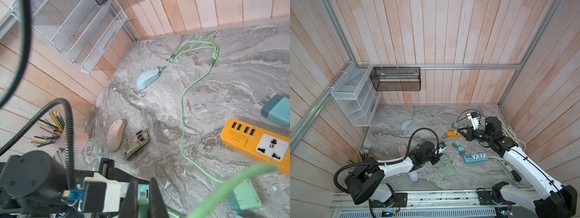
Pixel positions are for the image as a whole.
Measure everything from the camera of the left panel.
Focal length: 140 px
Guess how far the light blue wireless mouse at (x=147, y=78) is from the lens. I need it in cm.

52.6 cm, roughly.

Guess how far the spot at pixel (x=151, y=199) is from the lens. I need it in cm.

7.4 cm, roughly.

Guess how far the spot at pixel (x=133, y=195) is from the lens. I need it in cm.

7.7 cm, roughly.

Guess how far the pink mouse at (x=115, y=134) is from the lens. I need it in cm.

47.9 cm, roughly.

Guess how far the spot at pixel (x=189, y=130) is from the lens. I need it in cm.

36.6 cm, roughly.

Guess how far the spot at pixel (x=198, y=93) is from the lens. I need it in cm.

40.3 cm, roughly.

